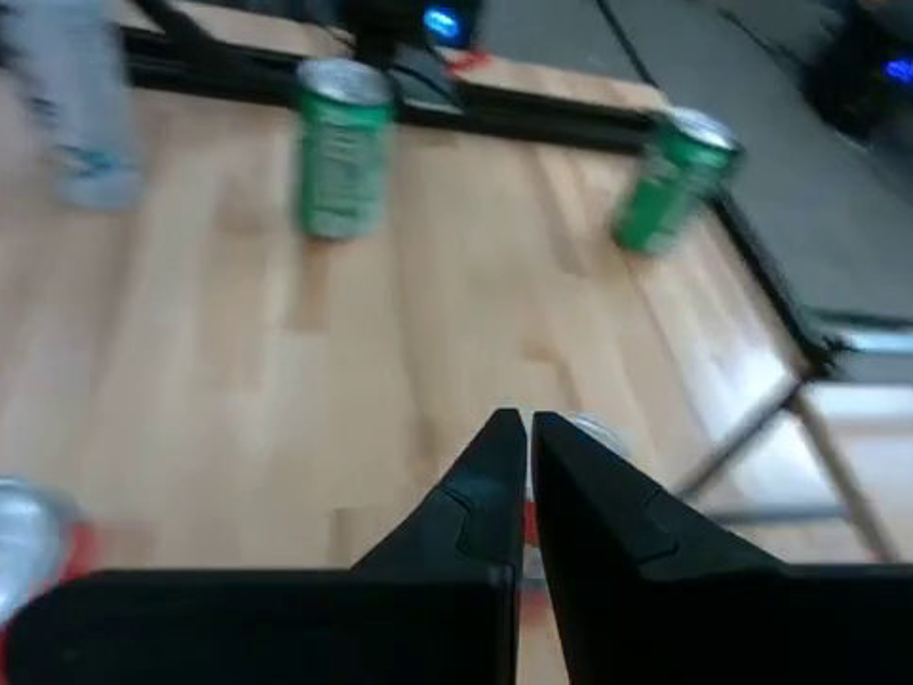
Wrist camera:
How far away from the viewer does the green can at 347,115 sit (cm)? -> 40.4 centimetres
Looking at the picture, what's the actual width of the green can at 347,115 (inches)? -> 2.4 inches
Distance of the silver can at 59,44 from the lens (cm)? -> 35.5 centimetres
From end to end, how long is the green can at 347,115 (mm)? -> 125 millimetres
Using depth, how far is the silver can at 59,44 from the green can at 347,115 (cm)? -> 16.6 centimetres
